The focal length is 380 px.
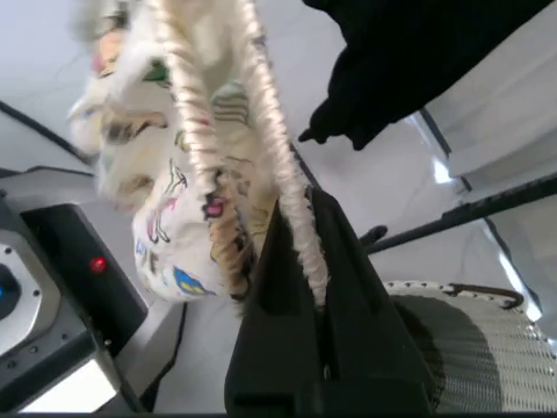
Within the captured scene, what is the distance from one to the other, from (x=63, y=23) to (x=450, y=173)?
1333mm

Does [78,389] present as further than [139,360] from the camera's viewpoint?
No

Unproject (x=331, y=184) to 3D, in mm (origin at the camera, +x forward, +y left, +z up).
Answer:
(1205, -167, 79)

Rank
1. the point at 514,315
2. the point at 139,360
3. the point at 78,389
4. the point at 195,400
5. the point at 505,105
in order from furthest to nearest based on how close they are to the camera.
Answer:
the point at 505,105
the point at 195,400
the point at 514,315
the point at 139,360
the point at 78,389

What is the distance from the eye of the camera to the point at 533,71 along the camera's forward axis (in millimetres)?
1107

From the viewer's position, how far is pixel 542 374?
2.498ft

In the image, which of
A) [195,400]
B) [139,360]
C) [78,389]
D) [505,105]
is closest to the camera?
[78,389]

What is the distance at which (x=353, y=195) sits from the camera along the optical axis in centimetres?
122.0

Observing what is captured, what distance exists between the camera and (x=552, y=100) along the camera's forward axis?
1075mm

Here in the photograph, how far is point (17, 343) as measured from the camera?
40.2 cm

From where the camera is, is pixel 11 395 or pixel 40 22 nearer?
pixel 11 395

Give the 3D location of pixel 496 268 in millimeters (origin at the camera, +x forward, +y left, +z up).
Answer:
(1352, -781, -215)

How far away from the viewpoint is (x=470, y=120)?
131.7 centimetres

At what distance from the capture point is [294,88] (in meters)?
1.26

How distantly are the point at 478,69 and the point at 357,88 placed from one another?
80.4 centimetres

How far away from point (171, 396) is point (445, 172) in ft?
3.81

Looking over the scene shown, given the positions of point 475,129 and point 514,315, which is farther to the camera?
point 475,129

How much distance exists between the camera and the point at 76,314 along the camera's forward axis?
0.44m

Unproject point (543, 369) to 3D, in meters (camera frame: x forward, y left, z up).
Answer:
(0.759, -0.538, -0.326)

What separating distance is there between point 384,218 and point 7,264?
41.43 inches

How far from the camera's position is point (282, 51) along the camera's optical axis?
1291 millimetres

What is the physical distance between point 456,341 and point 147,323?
72.5cm

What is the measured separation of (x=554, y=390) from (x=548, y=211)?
0.64m
